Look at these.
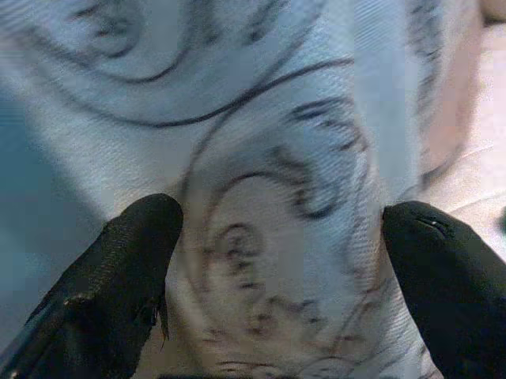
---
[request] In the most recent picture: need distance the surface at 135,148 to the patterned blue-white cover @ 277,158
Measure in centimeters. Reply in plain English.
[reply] Estimated: 4.1 cm.
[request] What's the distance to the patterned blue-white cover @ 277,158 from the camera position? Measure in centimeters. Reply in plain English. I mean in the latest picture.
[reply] 8.5 cm, roughly.
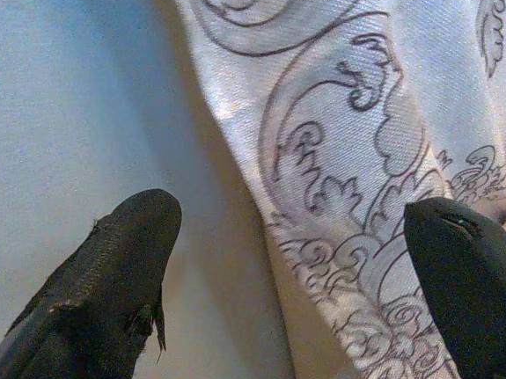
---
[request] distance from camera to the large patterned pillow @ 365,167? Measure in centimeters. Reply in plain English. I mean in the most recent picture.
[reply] That's 18.5 cm.
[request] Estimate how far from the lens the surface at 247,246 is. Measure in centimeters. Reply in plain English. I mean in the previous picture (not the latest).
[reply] Approximately 9.9 cm.
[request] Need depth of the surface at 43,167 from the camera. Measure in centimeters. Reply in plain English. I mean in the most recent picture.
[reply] Somewhere near 25.8 cm.
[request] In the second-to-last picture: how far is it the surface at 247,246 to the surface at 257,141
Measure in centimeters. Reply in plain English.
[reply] The distance is about 3.4 cm.
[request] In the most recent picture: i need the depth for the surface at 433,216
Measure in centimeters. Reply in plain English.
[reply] 8.6 cm from the camera.
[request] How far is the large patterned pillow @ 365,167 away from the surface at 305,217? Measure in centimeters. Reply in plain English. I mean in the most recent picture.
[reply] That's roughly 4.1 cm.
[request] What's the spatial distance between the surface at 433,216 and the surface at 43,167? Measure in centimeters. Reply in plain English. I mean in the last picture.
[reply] Approximately 25.8 cm.
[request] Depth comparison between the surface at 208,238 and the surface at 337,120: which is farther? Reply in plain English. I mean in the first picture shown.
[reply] The surface at 208,238, I'd say.
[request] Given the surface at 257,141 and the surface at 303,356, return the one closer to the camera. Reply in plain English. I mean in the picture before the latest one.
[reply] The surface at 257,141 is the nearer one.
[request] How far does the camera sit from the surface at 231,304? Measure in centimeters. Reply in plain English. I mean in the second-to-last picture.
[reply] It's roughly 10.9 cm from the lens.
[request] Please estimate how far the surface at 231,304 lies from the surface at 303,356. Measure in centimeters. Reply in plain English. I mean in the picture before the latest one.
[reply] It's about 3.2 cm.
